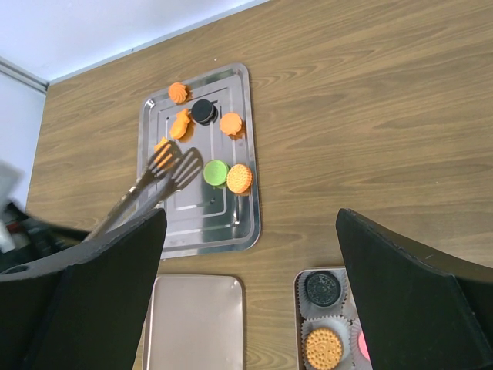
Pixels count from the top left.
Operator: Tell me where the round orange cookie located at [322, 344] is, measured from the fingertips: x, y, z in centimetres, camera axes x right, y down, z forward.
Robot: (9.5, 18.9, 23.9)
